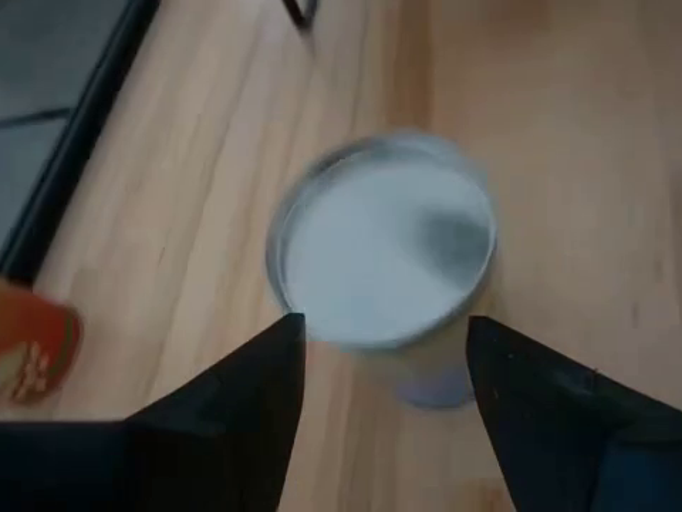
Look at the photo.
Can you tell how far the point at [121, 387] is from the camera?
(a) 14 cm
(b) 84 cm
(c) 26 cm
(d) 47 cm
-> (c) 26 cm
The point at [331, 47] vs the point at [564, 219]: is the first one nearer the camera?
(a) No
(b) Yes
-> (a) No
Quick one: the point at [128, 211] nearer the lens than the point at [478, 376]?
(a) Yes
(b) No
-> (b) No
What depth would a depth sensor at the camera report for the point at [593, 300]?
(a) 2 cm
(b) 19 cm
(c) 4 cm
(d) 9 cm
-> (b) 19 cm
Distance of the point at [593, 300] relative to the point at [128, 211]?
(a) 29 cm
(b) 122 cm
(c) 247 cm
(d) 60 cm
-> (a) 29 cm
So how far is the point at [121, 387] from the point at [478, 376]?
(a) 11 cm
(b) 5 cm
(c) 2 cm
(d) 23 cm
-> (d) 23 cm
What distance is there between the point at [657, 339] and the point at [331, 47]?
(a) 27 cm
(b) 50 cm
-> (a) 27 cm
